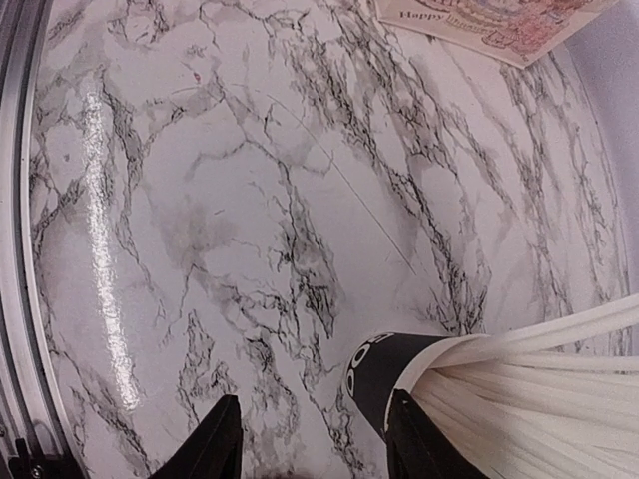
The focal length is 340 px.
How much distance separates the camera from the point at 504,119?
Approximately 323 mm
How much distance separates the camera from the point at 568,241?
Approximately 332 mm
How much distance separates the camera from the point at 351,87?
Approximately 277 mm
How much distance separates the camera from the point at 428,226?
Approximately 279 mm
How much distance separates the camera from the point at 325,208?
Approximately 258 mm
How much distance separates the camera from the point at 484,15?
Approximately 261 mm
